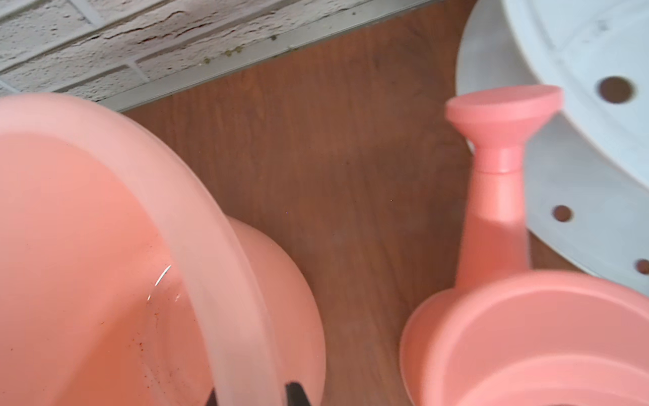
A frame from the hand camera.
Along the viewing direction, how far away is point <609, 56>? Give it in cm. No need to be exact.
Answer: Approx. 18 centimeters
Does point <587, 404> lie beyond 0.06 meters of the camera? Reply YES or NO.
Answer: YES
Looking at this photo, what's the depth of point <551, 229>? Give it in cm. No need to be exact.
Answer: Approx. 26 centimeters
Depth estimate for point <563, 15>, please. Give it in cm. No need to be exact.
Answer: Approx. 19 centimeters
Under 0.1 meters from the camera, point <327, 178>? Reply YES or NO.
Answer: NO
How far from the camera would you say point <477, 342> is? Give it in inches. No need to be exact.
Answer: Approx. 6 inches
